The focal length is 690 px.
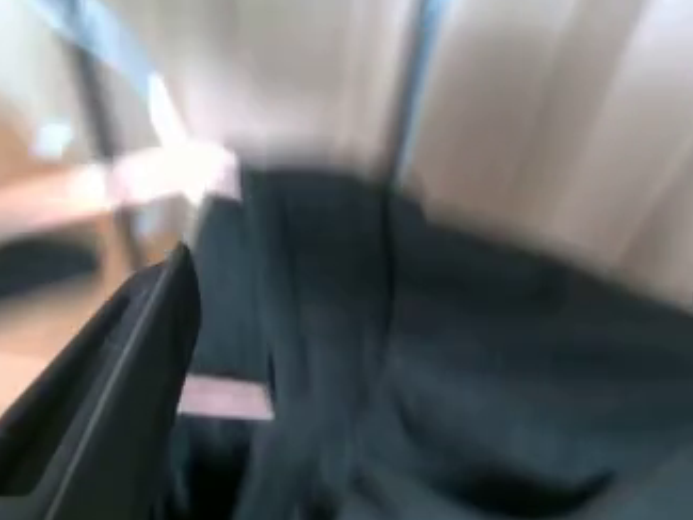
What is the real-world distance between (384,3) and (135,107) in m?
0.61

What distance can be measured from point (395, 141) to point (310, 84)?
0.15 metres

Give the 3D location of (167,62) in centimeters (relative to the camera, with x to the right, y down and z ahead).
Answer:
(-26.7, -29.4, 107.0)

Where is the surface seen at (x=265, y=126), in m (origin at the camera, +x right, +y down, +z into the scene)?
(-0.117, -0.192, 1.022)

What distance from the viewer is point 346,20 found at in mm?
799

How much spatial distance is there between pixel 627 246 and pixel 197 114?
0.68m

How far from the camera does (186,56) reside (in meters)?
1.03

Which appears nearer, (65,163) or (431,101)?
(431,101)

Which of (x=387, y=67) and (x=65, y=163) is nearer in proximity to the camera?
(x=387, y=67)

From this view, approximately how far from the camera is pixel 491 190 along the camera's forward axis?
894mm

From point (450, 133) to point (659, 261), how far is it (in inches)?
11.05

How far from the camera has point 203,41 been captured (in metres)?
0.98

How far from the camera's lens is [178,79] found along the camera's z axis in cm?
108.8

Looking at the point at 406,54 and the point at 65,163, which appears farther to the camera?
the point at 65,163

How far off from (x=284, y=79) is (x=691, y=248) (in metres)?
0.56

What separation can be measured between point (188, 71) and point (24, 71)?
0.55 meters

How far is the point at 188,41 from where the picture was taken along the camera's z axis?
1.01 meters

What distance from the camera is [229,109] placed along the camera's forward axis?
1.05 metres

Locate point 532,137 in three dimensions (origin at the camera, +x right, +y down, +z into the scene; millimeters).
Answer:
(213, -141, 791)

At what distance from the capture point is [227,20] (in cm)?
91.9

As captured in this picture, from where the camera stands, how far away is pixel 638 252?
0.78 m
